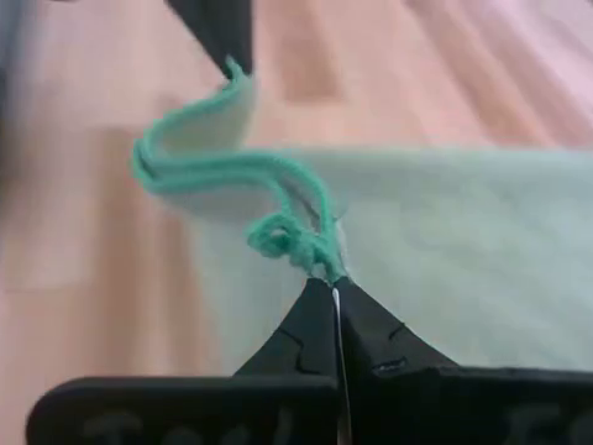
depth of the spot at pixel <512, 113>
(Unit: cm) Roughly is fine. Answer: Roughly 30 centimeters.
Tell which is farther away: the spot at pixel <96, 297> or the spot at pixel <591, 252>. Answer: The spot at pixel <591, 252> is further.
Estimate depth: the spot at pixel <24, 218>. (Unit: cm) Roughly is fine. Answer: The camera is 23 centimeters from the spot at pixel <24, 218>.
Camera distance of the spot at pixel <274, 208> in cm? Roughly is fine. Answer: 24 centimeters or so.
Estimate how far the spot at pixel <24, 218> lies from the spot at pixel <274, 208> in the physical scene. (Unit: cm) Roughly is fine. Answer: About 15 centimeters.
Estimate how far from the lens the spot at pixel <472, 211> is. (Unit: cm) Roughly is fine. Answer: It's 25 centimeters away.
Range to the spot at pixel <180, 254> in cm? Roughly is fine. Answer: 22 centimeters.
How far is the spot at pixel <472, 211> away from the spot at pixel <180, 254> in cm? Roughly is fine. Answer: Approximately 18 centimeters.
